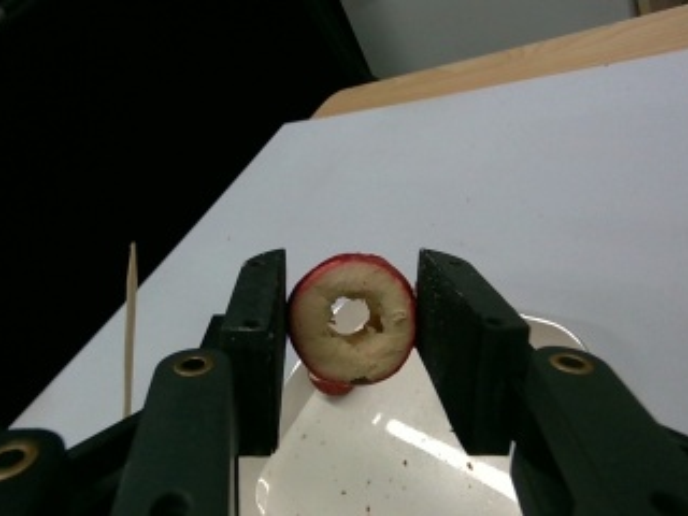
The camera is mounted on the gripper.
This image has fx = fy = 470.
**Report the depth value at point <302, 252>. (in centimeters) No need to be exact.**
39

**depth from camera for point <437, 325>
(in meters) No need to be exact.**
0.09

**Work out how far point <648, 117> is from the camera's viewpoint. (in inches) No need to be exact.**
11

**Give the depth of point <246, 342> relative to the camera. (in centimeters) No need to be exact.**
7

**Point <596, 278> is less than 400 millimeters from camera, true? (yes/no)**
Yes

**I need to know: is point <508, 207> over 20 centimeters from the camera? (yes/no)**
Yes

